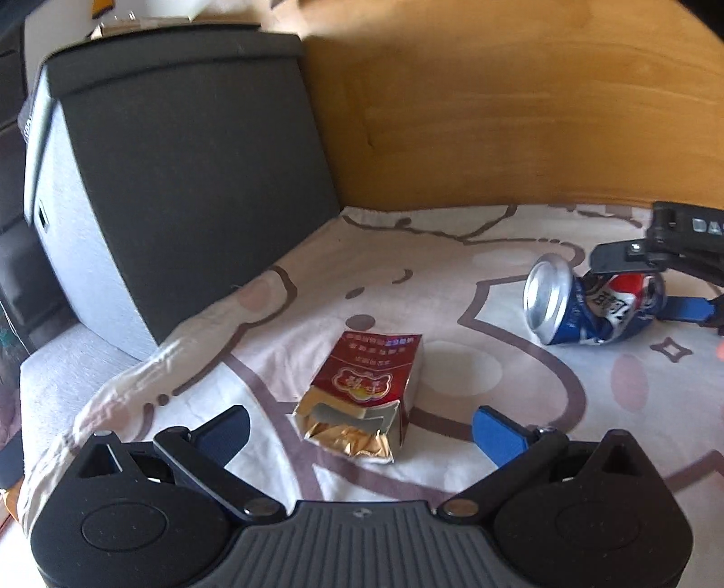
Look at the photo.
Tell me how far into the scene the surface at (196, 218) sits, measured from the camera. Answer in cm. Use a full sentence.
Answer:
The camera is separated from the surface at (196, 218) by 31.0 centimeters.
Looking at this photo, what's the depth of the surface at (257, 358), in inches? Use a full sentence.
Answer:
The z-distance from the camera to the surface at (257, 358) is 11.0 inches.
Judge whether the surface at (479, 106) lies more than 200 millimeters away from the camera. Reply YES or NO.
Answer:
YES
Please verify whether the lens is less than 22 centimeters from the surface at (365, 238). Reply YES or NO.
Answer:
NO
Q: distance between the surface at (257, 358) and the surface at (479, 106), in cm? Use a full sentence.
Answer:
The surface at (257, 358) and the surface at (479, 106) are 39.6 centimeters apart.
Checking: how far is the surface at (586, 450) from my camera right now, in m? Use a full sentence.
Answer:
The camera sees the surface at (586, 450) at a depth of 0.080 meters.
